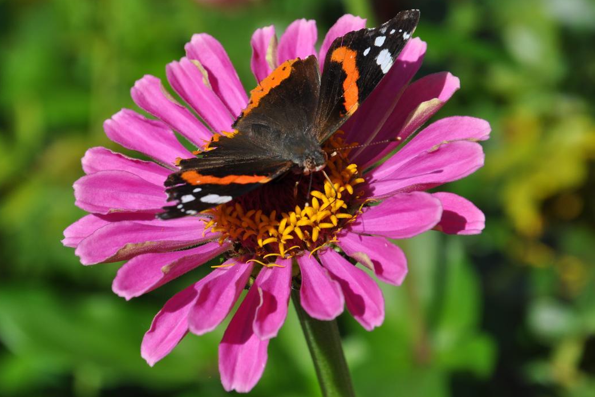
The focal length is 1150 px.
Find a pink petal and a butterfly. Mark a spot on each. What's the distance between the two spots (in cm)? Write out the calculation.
Pink petal: pixel (139, 240), depth ≈ 19.9 cm
Butterfly: pixel (288, 119), depth ≈ 21.3 cm
Gap across the image ≈ 3.3 cm
Depth gap = 21.3 − 19.9 = 1.4 cm
Straight-line distance = √(gap across the image² + depth gap²) = √(3.3² + 1.4²) = 3.6 cm
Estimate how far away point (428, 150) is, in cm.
19.3
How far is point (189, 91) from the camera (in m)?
0.218
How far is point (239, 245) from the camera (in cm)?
20.4
